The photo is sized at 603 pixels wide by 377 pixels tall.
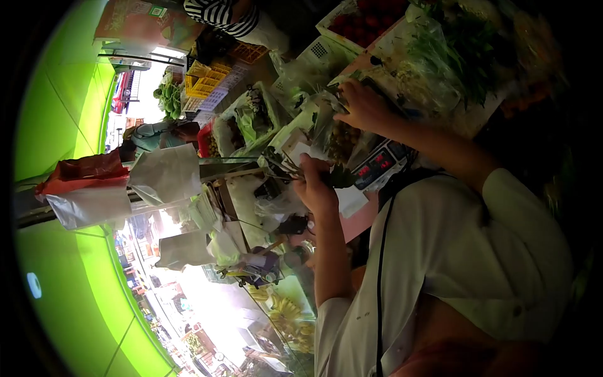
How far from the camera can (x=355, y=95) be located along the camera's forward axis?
1.325 ft

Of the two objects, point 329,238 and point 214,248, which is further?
point 214,248

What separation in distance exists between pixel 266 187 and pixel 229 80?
6.835 feet

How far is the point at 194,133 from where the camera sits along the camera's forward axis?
1484mm

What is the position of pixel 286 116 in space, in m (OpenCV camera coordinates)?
(-0.128, -0.426, 1.071)

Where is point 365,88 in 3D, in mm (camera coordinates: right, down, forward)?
(141, -251, 419)

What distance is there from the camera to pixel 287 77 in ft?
3.065

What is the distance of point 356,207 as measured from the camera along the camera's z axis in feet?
2.615

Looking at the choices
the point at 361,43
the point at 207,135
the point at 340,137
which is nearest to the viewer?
the point at 340,137

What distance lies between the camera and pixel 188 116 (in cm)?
254.9

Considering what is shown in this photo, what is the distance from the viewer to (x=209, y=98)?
7.773 feet

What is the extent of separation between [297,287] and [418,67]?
1.492 metres

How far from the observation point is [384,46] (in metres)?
0.632

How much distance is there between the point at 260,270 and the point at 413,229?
0.736 meters

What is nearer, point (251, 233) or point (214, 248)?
point (214, 248)

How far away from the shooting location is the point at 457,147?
0.474 meters

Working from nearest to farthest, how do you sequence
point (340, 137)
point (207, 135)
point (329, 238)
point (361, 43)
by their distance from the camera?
point (329, 238), point (340, 137), point (361, 43), point (207, 135)

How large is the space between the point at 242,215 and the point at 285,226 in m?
0.225

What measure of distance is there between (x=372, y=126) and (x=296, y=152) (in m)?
0.345

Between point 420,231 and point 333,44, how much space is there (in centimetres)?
111.8

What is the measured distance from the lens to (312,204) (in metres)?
0.387

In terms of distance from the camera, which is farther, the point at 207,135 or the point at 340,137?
the point at 207,135

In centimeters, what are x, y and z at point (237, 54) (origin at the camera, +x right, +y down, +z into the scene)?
(-80.6, -153.5, 169.4)
